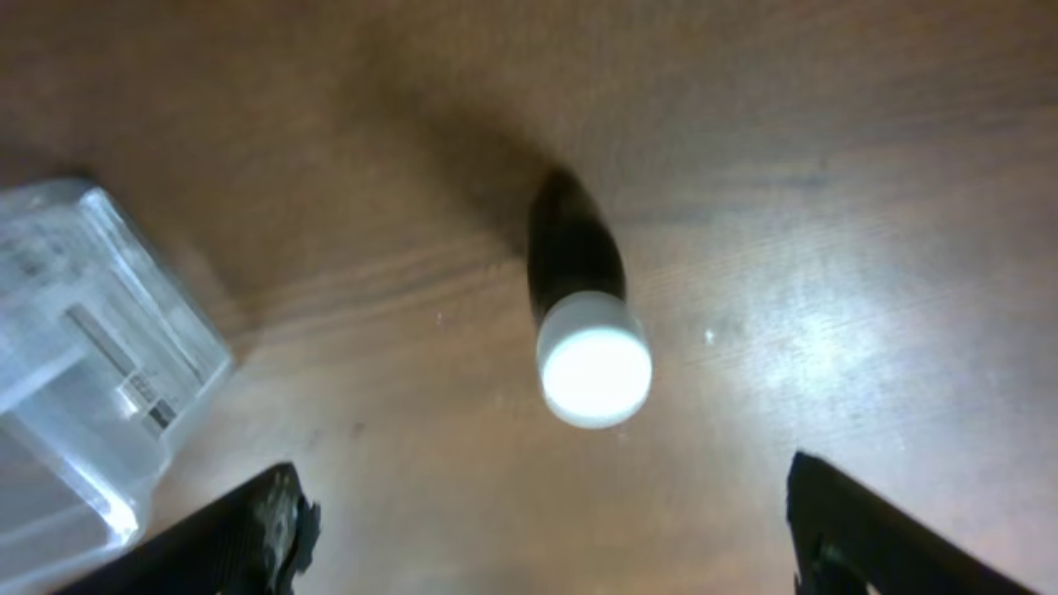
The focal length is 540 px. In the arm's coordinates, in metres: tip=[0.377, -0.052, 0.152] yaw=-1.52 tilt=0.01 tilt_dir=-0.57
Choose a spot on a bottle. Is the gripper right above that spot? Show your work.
Bottle: pixel (592, 352)
Where the gripper would land: (523, 230)
Offset right in the picture ≈ 0.017 m
Offset up in the picture ≈ 0.003 m
Picture right, in the arm's axes = (cos(yaw), sin(yaw)) = (cos(-1.52), sin(-1.52)) = (0.051, -0.999)
Picture up, in the arm's axes = (-sin(yaw), cos(yaw)) = (0.999, 0.051)
Move = offset right · picture right + offset up · picture up = 0.017 · (0.051, -0.999) + 0.003 · (0.999, 0.051) = (0.004, -0.017) m
Goal = tip + move = (0.377, -0.052) + (0.004, -0.017) = (0.381, -0.069) m
Distance to move = √(0.004² + (-0.017)²) = 0.017 m
Lined up (within 0.02 m)? 0.017 < 0.02, so yes
